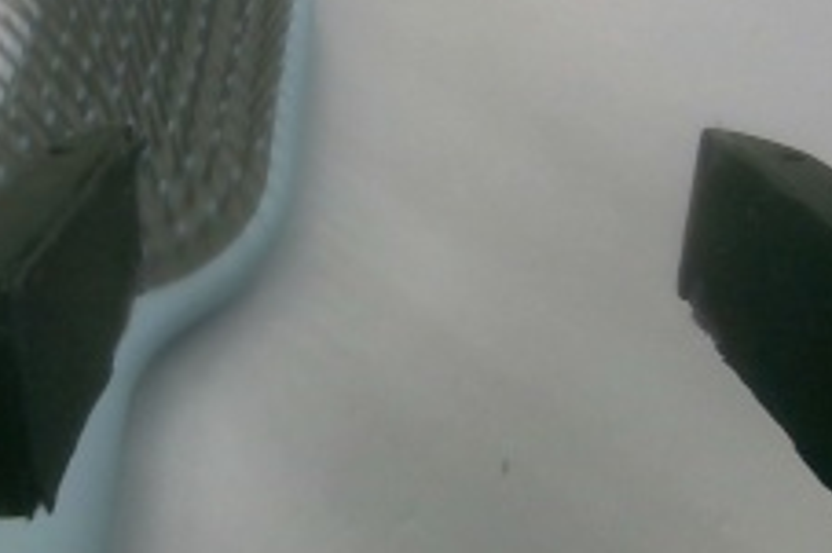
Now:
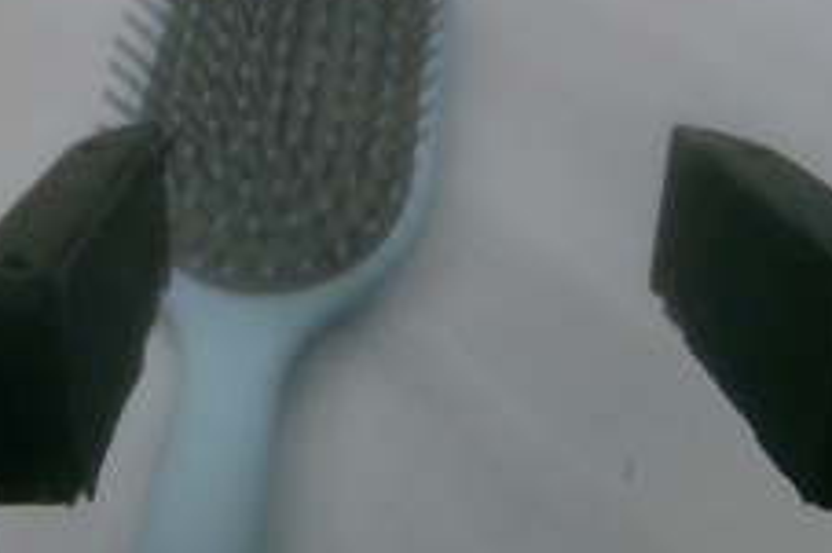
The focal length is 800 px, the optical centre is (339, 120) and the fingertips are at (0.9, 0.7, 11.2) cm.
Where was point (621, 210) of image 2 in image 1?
[492, 205]
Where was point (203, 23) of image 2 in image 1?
[70, 50]
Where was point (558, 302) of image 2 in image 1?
[432, 297]
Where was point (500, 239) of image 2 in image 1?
[365, 236]
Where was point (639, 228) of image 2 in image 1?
[524, 224]
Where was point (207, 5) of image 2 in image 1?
[75, 33]
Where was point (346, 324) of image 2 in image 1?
[202, 327]
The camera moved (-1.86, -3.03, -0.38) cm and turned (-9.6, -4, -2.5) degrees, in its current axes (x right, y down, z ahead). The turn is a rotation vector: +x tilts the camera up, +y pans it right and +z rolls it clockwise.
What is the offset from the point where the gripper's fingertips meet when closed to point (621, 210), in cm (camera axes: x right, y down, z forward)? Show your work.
In image 1: (492, 205)
Lens distortion: small
Without the rotation = (492, 205) rotated by (9.6, 4, 2.5) degrees = (549, 79)
Parallax in y = 79 - 210 = -131 px
Pixels from centre = 79 - 120 = -41 px
Depth = (focal length * move down - pixels from centre * move ahead) / parallax = (800 * (-3.03) - (-41) * (-0.38)) / (-131) = (-2424 - 15.58) / (-131) = -2439.58 / (-131) = 18.6 cm
Right of the camera = (x - centre x) * depth / focal length = (621 - 339) * 18.6 / 800 = 6.6 cm
Down from the camera = (y - centre y) * depth / focal length = (210 - 120) * 18.6 / 800 = 2.1 cm
Offset = (right, down, depth) - fingertips = (6.6, 2.1, 18.6) - (0.9, 0.7, 11.2) = (5.7, 1.4, 7.4) cm
Between the fingers? no
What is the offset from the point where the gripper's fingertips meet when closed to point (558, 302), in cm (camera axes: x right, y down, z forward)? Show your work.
In image 1: (432, 297)
Lens distortion: small
Without the rotation = (432, 297) rotated by (9.6, 4, 2.5) degrees = (482, 166)
Parallax in y = 166 - 302 = -136 px
Pixels from centre = 166 - 120 = 46 px
Depth = (focal length * move down - pixels from centre * move ahead) / parallax = (800 * (-3.03) - 46 * (-0.38)) / (-136) = (-2424 - (-17.48)) / (-136) = -2406.52 / (-136) = 17.7 cm
Right of the camera = (x - centre x) * depth / focal length = (558 - 339) * 17.7 / 800 = 4.8 cm
Down from the camera = (y - centre y) * depth / focal length = (302 - 120) * 17.7 / 800 = 4.0 cm
Offset = (right, down, depth) - fingertips = (4.8, 4.0, 17.7) - (0.9, 0.7, 11.2) = (3.9, 3.3, 6.5) cm
Between the fingers? no
